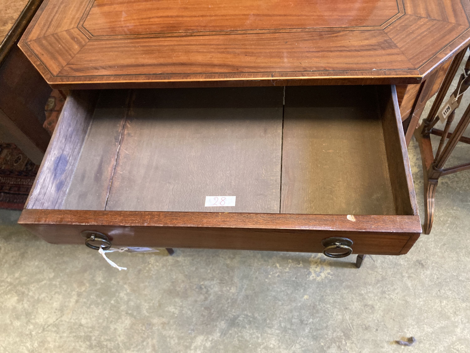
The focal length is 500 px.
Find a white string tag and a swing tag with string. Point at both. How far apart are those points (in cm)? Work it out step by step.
White string tag: at (109, 260), depth ≈ 67.9 cm
Swing tag with string: at (448, 108), depth ≈ 83.9 cm
Gap in the image plane ≈ 57.1 cm
Depth gap = 83.9 - 67.9 = 16.0 cm
Total distance = sqrt(gap in the image plane^2 + depth gap^2) = sqrt(57.1^2 + 16.0^2) = 59.3 cm
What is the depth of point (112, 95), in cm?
78.0
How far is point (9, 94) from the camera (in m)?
0.827
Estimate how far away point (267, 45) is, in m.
0.646
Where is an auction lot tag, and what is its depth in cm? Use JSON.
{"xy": [220, 201], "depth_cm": 67.7}
